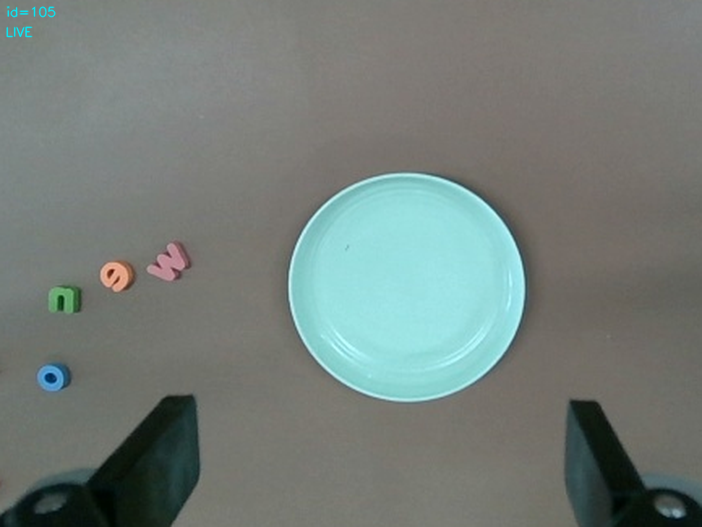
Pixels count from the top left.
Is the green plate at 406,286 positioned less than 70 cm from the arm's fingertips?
yes
